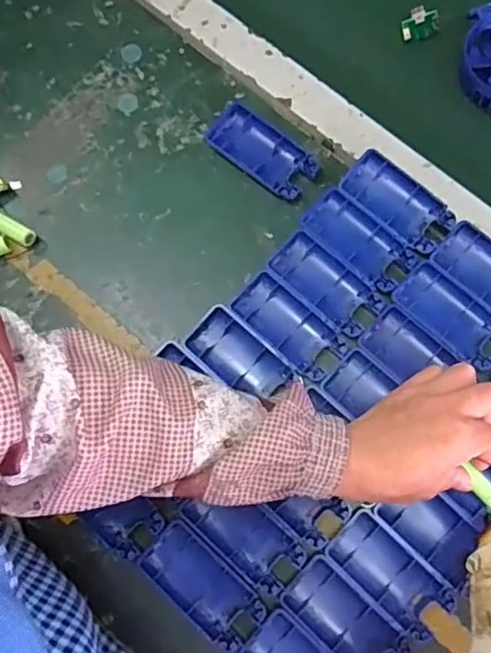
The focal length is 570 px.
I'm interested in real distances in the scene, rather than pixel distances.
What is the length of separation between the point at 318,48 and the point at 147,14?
163 millimetres

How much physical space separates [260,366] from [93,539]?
179 millimetres

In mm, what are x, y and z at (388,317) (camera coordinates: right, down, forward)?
(114, -7, 443)

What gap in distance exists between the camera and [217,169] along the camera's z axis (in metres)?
0.50

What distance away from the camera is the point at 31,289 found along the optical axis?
0.49 m

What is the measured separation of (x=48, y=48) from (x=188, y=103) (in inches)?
5.47

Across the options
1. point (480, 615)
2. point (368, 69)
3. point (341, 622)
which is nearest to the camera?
point (480, 615)

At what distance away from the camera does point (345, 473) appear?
350mm

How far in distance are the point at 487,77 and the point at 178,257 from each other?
30.9 centimetres

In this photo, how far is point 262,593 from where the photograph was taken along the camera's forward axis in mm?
403

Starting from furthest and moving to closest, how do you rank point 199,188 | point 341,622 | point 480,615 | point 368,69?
point 368,69
point 199,188
point 341,622
point 480,615

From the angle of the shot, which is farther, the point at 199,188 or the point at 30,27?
the point at 30,27

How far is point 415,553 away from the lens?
0.40 meters

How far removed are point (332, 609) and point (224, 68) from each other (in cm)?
45.7

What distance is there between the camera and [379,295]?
1.460 ft

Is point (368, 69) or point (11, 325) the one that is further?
point (368, 69)

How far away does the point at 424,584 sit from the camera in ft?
1.31

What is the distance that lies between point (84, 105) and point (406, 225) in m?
0.30

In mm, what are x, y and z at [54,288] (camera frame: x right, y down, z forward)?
(-154, -30, 489)

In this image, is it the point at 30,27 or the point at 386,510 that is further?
the point at 30,27

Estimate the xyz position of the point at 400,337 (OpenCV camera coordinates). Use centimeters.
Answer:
(12.4, 0.9, 44.4)

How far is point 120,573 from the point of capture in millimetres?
429

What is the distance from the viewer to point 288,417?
34.5cm
